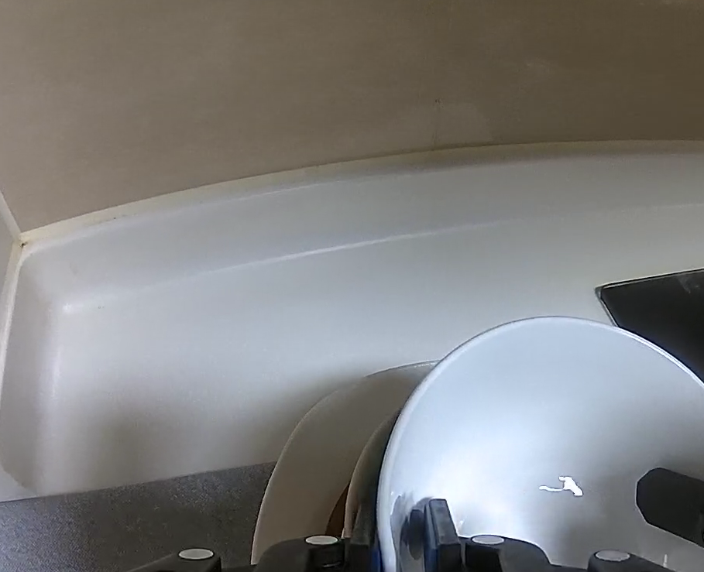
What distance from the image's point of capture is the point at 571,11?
0.981 feet

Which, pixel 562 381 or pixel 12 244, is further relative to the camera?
pixel 12 244

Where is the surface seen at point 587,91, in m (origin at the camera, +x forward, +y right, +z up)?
(0.347, 0.152, 0.135)

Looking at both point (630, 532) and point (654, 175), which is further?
point (654, 175)

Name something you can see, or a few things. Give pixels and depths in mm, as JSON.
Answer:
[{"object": "large white bowl", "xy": [563, 430], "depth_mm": 165}, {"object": "white plate", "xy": [307, 453], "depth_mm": 244}, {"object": "white counter", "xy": [269, 291], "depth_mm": 355}, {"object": "grey mat", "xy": [36, 546], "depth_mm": 233}]

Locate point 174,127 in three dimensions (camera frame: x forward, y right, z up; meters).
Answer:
(0.306, -0.100, 0.091)

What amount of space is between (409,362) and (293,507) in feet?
0.392

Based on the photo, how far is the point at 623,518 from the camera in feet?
0.522

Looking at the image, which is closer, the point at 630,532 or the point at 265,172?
the point at 630,532

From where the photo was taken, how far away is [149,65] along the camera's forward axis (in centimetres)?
27.4

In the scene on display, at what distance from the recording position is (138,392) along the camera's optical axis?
1.016ft

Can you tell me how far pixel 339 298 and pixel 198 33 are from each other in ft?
0.579

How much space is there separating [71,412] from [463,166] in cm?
28.1

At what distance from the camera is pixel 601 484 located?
0.539 ft

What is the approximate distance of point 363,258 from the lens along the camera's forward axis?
1.222ft

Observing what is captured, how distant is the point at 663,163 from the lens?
1.272 feet

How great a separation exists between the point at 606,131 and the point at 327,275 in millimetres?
221

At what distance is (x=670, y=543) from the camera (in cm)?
14.4
